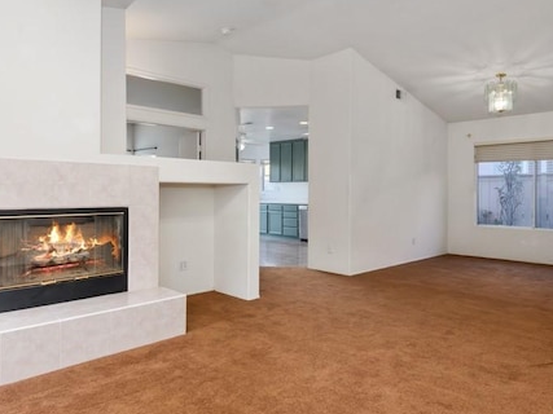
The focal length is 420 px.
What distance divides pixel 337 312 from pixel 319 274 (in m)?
1.67

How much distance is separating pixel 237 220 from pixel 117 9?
226 cm

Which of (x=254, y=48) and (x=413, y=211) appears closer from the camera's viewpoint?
(x=254, y=48)

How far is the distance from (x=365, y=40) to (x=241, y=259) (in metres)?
3.05

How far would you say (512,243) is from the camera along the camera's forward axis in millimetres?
7045

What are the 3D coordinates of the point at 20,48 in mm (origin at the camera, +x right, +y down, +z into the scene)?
(-1757, -1087, 2801)

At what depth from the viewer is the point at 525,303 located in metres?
4.32

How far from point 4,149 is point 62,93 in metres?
0.56

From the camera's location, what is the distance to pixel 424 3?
165 inches

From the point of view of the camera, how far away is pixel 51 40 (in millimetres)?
2925

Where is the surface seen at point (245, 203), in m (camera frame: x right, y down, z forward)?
(-0.32, -0.03, 4.21)

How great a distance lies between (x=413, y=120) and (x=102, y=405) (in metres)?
6.02

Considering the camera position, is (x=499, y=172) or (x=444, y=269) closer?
(x=444, y=269)

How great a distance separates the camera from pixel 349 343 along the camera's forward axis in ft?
10.1

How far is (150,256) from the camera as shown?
11.1 ft

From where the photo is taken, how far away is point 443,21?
449 centimetres

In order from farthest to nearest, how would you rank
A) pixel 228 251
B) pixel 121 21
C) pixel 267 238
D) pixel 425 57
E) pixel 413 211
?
1. pixel 267 238
2. pixel 413 211
3. pixel 425 57
4. pixel 228 251
5. pixel 121 21

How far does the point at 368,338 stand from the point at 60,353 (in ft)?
7.02

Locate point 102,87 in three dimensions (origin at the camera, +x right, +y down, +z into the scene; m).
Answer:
(-1.56, -1.08, 3.70)

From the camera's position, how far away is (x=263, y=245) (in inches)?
337

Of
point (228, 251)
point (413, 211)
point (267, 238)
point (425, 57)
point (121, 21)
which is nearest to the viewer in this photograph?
point (121, 21)

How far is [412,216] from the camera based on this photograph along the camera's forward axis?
6.75 m
